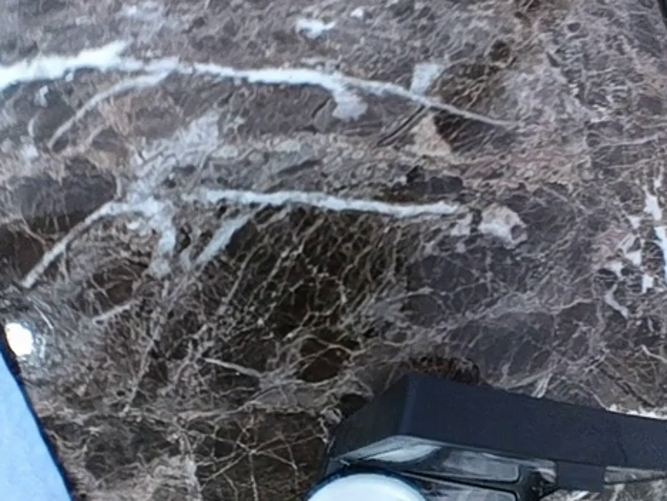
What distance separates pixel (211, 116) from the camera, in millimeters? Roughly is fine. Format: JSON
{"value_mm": 151}
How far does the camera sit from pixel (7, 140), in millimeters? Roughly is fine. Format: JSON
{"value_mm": 146}
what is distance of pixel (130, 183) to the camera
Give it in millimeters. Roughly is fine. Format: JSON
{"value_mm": 147}
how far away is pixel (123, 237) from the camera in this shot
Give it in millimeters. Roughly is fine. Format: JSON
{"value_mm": 144}
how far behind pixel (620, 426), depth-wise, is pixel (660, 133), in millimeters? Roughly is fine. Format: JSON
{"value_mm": 90}
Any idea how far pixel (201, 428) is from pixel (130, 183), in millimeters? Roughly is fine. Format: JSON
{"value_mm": 80}
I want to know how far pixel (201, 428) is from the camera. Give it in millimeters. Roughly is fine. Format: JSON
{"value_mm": 139}
